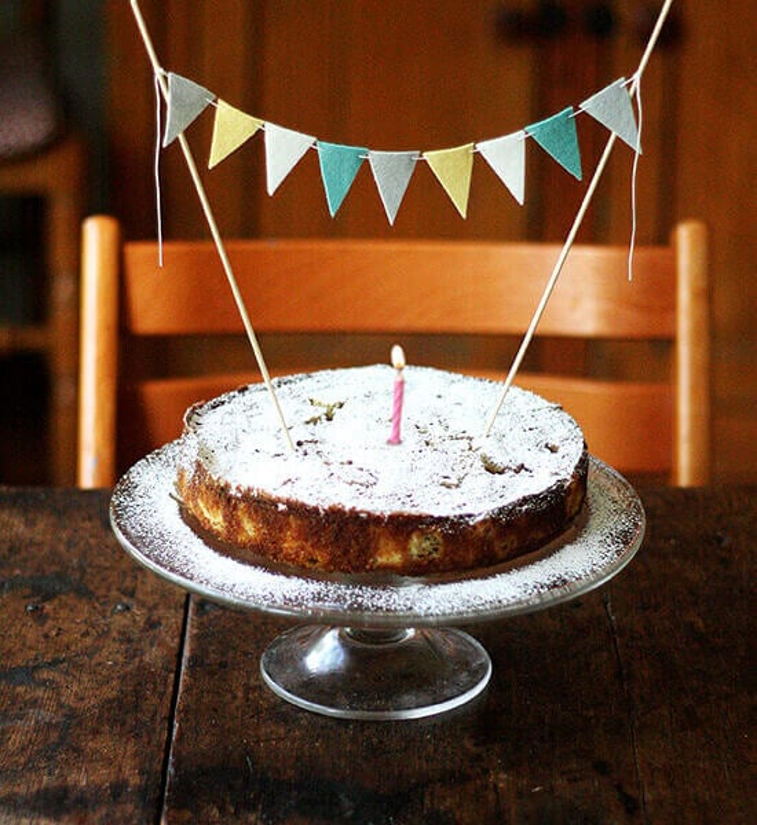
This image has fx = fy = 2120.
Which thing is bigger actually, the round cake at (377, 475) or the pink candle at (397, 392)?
the round cake

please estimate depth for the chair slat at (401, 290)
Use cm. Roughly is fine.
160 centimetres

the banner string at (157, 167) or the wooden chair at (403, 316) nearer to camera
the banner string

